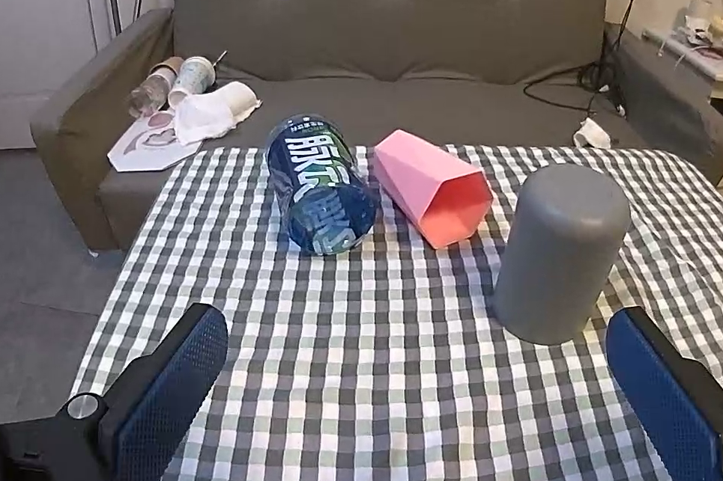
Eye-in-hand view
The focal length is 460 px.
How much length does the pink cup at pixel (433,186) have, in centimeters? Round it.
About 11 centimeters
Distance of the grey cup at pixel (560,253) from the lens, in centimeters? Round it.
About 24 centimeters
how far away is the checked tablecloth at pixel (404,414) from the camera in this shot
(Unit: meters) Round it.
About 0.24 meters
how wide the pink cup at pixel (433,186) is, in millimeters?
About 59 millimeters
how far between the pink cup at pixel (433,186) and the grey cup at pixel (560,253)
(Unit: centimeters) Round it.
About 11 centimeters
